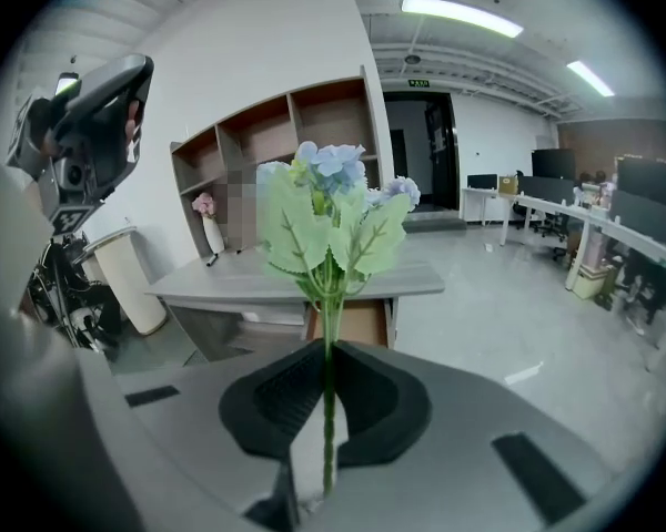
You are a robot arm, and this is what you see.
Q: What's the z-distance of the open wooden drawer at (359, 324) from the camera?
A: 39.9 cm
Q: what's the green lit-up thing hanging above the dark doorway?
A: it looks like an exit sign.
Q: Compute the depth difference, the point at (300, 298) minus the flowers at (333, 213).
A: 21.1 cm
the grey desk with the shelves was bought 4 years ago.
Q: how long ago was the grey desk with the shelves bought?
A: it was bought 4 years ago.
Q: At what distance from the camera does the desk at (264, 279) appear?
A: 40.6 cm
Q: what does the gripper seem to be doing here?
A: moving an artificial flower
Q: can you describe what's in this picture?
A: a gripper holds a stem of blue flowers with green leaves in front of a grey desk with shelves, in an office with more desks and monitors off to the right.
